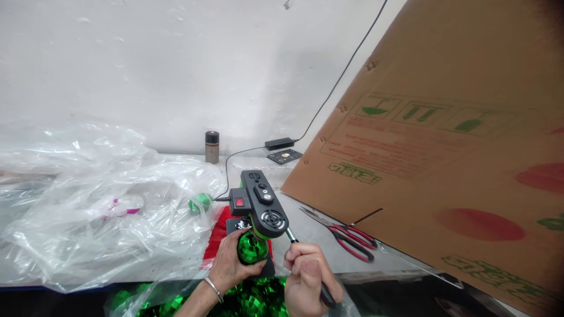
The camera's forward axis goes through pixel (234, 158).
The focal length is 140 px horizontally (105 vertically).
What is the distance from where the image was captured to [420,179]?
0.292m

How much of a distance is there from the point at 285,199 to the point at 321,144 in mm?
295

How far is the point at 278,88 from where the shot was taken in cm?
59.0

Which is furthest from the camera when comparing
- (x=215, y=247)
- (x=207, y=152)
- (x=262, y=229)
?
(x=207, y=152)

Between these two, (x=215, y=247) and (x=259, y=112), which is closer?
(x=215, y=247)

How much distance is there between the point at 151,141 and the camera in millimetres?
726

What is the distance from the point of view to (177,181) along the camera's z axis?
0.342m

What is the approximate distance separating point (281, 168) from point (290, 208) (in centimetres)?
18.6

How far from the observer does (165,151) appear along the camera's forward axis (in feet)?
2.568

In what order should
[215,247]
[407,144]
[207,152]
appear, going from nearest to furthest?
[407,144] → [215,247] → [207,152]

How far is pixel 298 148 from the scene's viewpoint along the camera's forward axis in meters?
0.629

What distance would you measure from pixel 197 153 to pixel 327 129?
2.131 feet

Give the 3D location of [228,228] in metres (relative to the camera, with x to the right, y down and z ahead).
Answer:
(-0.017, 0.257, 0.380)

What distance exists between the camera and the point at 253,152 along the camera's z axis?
0.585 meters

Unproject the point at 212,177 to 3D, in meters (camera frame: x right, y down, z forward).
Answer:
(-0.071, 0.079, 0.432)

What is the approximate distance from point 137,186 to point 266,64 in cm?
76.7

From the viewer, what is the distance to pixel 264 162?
1.708 ft

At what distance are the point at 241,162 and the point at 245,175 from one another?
0.213 metres

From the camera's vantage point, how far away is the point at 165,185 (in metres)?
0.519

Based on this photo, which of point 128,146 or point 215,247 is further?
point 128,146

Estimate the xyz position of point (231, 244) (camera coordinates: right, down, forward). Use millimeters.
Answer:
(-8, 247, 298)

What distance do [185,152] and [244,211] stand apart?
678 mm

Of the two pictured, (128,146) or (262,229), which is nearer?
(262,229)
